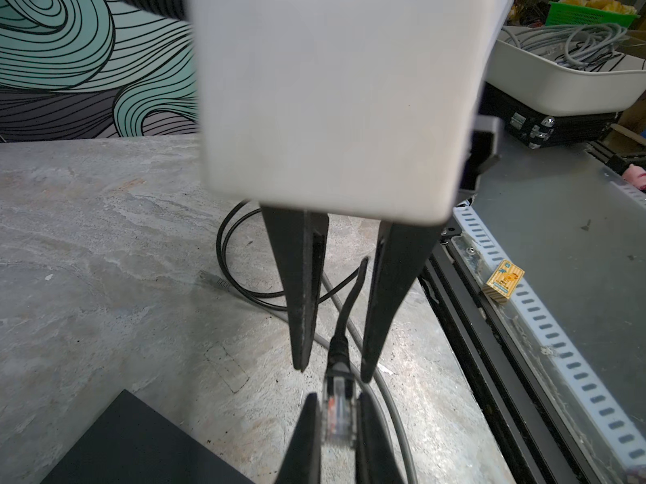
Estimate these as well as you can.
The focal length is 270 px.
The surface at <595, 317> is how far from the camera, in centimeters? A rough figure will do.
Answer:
33 cm
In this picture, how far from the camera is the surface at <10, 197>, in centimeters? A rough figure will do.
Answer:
43 cm
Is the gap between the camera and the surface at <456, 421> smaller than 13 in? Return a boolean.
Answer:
True
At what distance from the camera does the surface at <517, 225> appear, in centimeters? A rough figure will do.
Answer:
43 cm
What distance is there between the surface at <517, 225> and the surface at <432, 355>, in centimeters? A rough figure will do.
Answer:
28 cm
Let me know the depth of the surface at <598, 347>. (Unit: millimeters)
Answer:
302 mm
